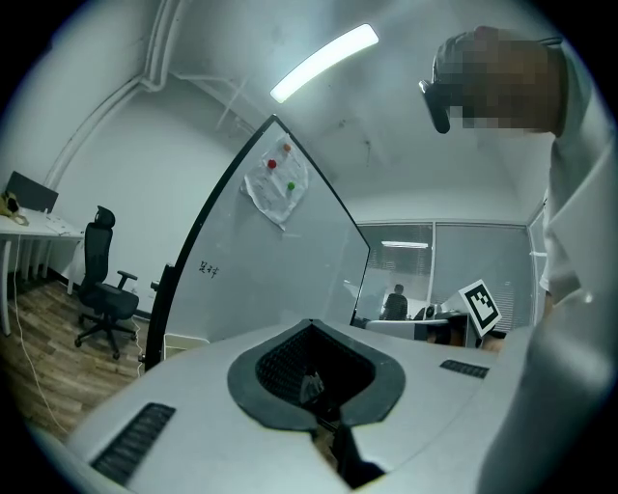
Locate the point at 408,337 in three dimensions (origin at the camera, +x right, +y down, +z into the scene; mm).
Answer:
(115, 102, 134)

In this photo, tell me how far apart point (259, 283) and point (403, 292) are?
1671 millimetres

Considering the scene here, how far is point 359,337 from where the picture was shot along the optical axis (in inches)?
3.09

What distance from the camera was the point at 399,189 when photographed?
6.281ft

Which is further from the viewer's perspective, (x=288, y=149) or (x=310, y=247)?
(x=310, y=247)

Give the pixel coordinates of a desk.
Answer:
(29, 227)

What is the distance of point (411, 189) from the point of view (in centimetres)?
179.0

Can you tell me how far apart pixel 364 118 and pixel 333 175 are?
1.31 meters

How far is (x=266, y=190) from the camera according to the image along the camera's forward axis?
1.414ft

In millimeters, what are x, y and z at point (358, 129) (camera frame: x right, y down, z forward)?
(778, -1861, 1836)

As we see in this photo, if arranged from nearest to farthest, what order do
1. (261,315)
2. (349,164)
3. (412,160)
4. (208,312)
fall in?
(208,312), (261,315), (412,160), (349,164)

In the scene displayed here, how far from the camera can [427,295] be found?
1.28 m

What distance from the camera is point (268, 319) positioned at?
0.48m

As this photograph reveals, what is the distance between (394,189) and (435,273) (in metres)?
1.36

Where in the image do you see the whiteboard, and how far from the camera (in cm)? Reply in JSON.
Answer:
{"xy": [281, 260], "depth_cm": 50.6}

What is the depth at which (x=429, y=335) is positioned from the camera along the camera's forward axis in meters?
0.12

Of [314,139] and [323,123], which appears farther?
[314,139]

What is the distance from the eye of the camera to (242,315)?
405 millimetres

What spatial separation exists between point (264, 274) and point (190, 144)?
2.33m

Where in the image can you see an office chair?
(103, 288)
